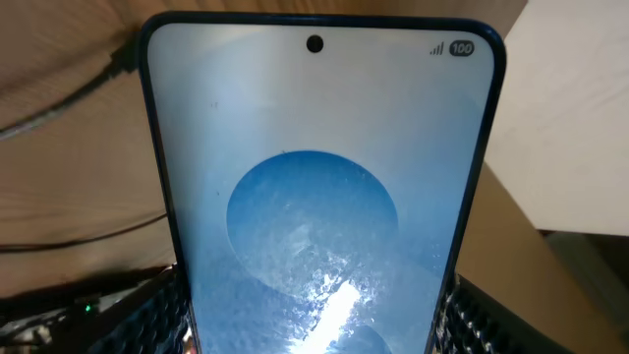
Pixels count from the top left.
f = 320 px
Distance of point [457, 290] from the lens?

Roughly 8 centimeters

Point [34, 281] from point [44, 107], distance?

Roughly 32 centimeters

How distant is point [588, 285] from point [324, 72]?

Roughly 102 centimeters

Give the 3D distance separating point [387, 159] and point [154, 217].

Roughly 39 centimeters

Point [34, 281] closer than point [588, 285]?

Yes

